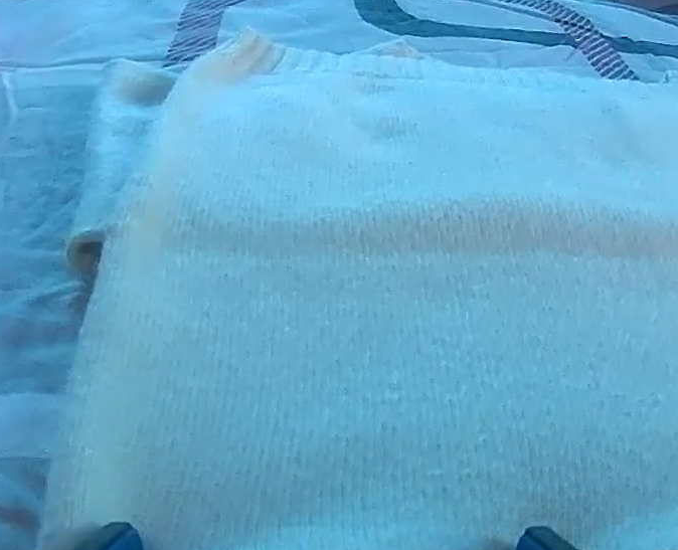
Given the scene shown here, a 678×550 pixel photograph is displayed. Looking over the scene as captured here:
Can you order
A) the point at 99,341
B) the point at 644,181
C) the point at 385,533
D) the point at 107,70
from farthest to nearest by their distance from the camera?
1. the point at 107,70
2. the point at 644,181
3. the point at 99,341
4. the point at 385,533

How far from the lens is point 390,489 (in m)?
0.158

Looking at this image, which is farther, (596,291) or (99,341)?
(596,291)

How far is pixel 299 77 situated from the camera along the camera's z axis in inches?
12.93

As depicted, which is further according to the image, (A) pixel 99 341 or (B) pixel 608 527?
(A) pixel 99 341

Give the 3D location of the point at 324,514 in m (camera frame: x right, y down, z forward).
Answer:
(-0.003, 0.050, 0.152)

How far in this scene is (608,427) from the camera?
0.575 ft

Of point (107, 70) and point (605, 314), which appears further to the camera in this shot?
point (107, 70)

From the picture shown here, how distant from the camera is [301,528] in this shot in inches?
5.89

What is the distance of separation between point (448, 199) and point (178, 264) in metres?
0.093

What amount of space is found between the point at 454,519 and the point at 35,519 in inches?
3.64

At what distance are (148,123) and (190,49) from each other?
114 millimetres

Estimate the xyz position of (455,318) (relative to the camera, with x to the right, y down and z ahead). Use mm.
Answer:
(32, 12, 205)

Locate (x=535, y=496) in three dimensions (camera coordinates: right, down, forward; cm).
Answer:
(4.4, 4.9, 15.8)

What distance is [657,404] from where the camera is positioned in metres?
0.182

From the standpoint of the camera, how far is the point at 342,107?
12.02 inches

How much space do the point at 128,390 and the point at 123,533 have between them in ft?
0.169

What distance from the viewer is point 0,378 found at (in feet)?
0.607

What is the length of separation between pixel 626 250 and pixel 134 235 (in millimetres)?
158

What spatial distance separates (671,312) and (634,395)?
0.043 meters

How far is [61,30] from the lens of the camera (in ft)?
1.370

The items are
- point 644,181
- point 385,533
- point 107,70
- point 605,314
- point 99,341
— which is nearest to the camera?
point 385,533

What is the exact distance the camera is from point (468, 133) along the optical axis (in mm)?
289
